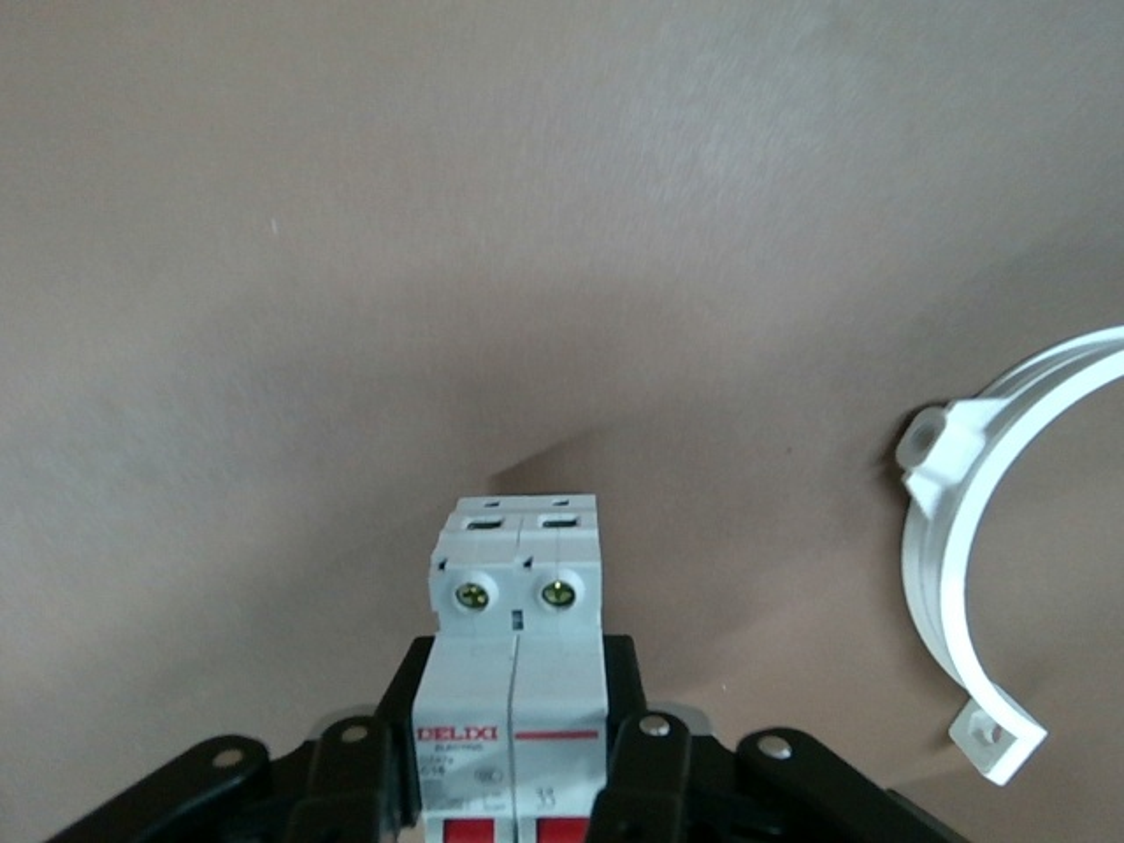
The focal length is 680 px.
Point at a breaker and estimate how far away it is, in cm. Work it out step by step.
Position in the image: (513, 701)
Opposite edges: (425, 669), (603, 669)
Size in the image = 603 - 425 = 178 px
Actual size ≈ 3.3 cm
Depth = focal length × actual size / size in the image = 680 × 3.3 / 178 = 12.6 cm
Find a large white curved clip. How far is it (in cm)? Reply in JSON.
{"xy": [958, 448], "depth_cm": 17.5}
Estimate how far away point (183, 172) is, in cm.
17.2
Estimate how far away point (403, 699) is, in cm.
13.0
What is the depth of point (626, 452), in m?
0.189
